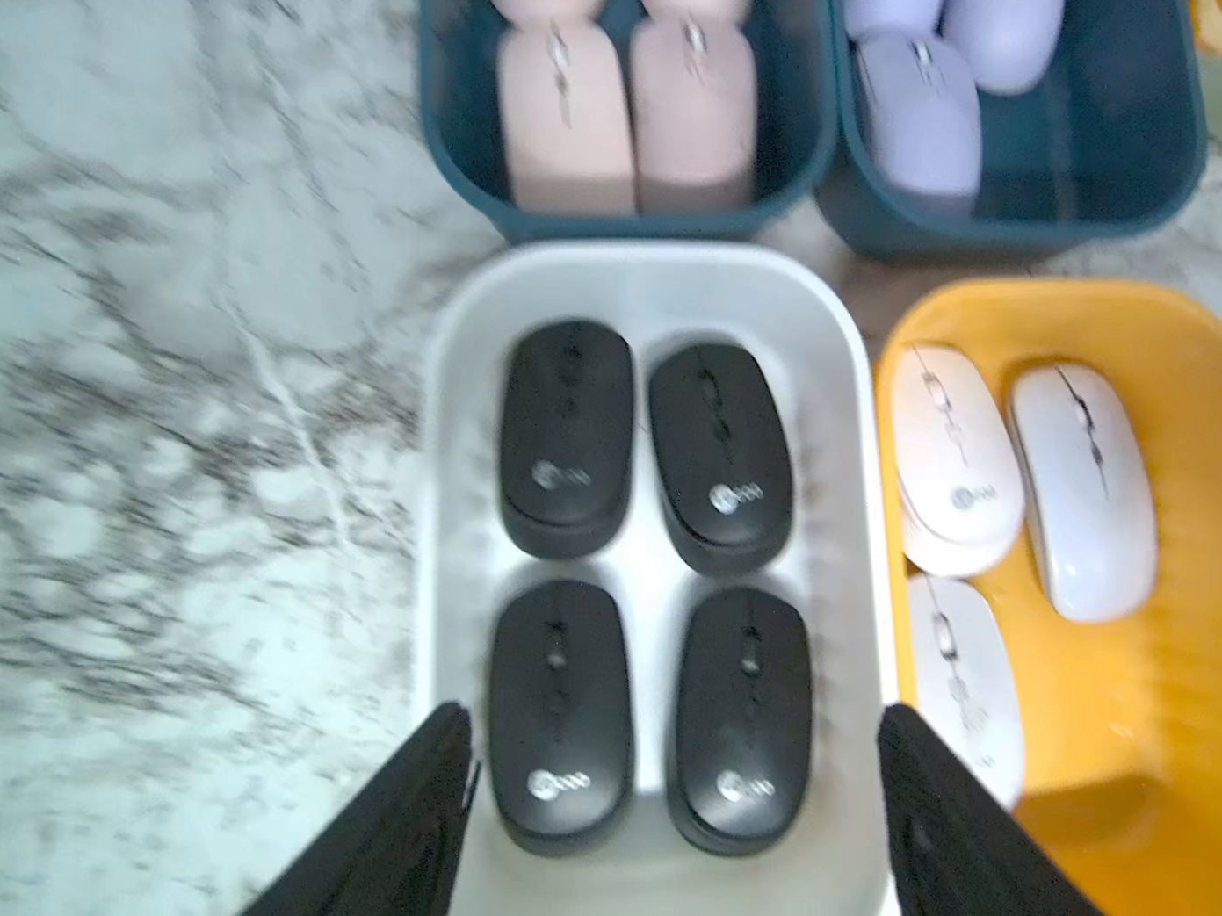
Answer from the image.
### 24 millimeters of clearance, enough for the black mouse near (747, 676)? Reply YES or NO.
NO

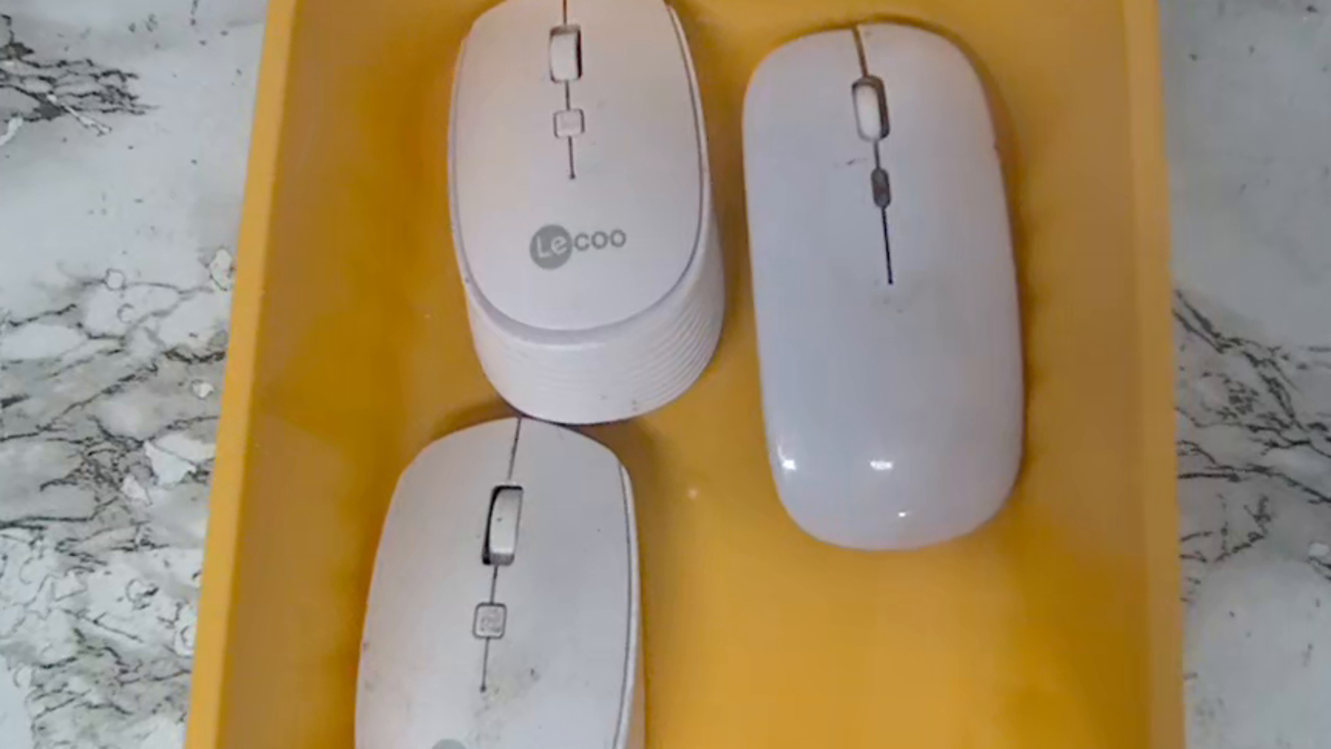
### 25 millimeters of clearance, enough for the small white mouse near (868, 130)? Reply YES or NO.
NO

